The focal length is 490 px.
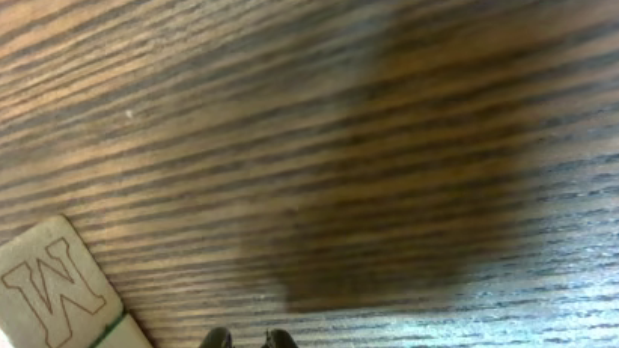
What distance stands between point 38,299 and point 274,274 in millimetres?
51

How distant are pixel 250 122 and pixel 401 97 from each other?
2.8cm

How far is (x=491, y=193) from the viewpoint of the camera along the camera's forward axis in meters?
0.089

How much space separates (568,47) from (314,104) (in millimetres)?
40

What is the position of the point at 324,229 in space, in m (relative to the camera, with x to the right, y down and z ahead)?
(0.003, 0.011, 0.098)

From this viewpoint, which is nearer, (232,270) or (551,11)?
(551,11)

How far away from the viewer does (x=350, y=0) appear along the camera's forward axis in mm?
83

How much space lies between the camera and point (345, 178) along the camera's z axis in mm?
94

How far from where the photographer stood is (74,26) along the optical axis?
0.313 feet

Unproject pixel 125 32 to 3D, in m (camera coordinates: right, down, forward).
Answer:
(-0.037, -0.028, 0.093)

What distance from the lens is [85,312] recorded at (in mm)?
106

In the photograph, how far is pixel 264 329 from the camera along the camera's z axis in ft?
0.362

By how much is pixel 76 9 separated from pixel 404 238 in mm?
80

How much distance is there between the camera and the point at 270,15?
0.283 feet

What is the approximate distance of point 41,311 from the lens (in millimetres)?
97

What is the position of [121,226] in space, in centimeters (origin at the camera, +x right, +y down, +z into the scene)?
(-4.4, 1.2, 11.0)

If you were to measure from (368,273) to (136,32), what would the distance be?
0.066m

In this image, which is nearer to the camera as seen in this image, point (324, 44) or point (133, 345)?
point (324, 44)

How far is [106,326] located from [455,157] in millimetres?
86

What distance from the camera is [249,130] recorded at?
95mm

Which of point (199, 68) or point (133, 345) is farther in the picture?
point (133, 345)
